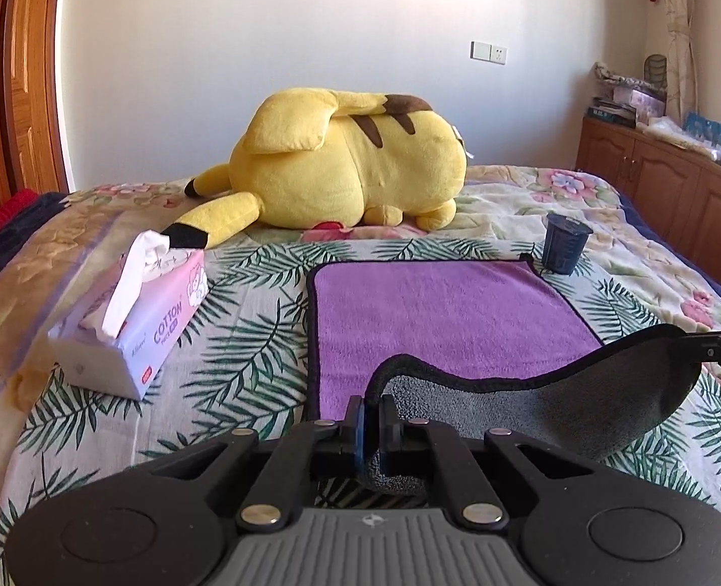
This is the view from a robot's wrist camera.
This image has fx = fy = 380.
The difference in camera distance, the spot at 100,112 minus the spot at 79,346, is 97.6 cm.
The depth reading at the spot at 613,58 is 130.1 cm.
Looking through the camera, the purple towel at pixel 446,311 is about 35.1 cm away.
